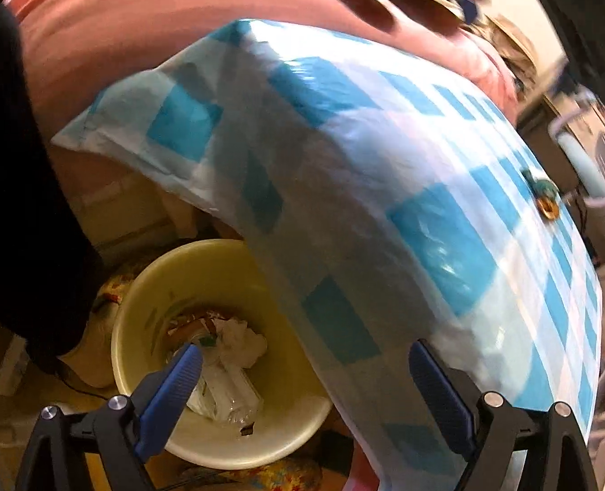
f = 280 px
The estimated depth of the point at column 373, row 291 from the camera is 13.4 cm.
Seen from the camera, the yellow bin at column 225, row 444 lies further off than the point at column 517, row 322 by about 10.5 cm.
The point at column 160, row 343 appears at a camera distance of 34.3 cm.
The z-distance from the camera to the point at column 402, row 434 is 15.0 cm.
